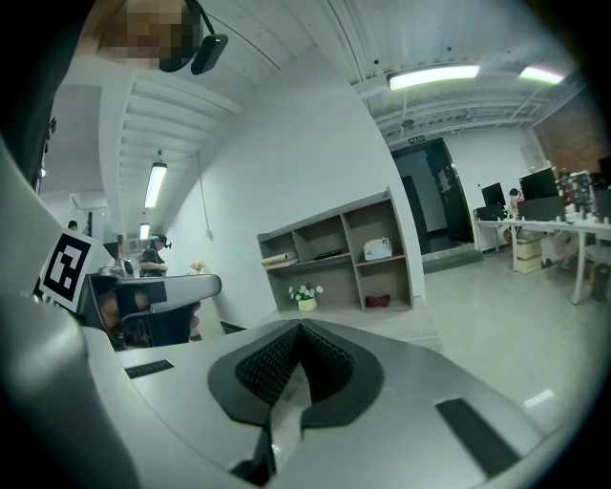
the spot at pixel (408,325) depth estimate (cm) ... 47.5
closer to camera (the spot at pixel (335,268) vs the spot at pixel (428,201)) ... spot at pixel (335,268)
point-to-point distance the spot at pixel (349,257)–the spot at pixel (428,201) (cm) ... 347.7
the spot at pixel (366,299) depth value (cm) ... 76.6
